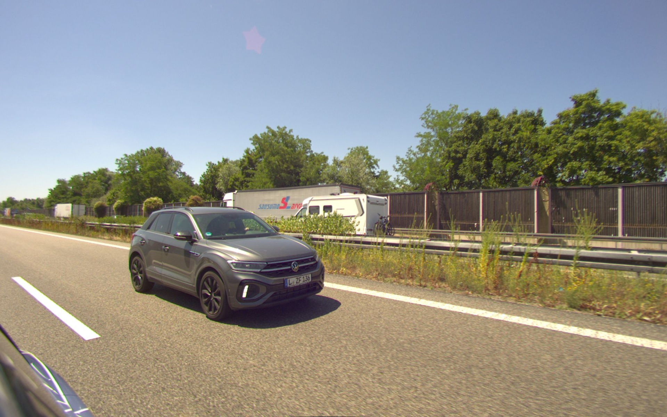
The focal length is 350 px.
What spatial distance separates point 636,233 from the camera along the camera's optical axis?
68.3 ft

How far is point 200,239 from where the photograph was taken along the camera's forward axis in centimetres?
754

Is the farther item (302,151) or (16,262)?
(302,151)

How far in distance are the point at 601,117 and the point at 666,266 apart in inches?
1024

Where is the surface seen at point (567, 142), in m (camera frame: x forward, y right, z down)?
(25.10, 17.31, -4.53)

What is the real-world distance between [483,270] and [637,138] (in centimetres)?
2331

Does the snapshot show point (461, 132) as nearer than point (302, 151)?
Yes

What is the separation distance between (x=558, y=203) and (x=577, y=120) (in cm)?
619

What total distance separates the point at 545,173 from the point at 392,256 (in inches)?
912

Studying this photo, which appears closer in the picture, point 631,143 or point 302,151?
point 631,143

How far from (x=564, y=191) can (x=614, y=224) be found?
343cm

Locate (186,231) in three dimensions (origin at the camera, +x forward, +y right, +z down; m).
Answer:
(7.78, -3.20, 0.54)

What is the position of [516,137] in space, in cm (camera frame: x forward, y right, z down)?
(2555, 1390, -498)

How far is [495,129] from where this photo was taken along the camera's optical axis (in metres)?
28.0

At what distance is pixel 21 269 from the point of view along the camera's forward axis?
9075 mm

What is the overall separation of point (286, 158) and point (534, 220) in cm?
2800

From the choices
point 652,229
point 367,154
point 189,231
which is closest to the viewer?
point 189,231

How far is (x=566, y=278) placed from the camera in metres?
5.68

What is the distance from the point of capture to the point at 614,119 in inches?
966

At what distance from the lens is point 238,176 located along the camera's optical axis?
51.2 meters

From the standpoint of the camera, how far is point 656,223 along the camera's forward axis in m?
20.1

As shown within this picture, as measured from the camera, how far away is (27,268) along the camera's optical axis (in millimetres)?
9209

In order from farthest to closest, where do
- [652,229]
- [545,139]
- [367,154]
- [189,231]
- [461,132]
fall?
1. [367,154]
2. [461,132]
3. [545,139]
4. [652,229]
5. [189,231]
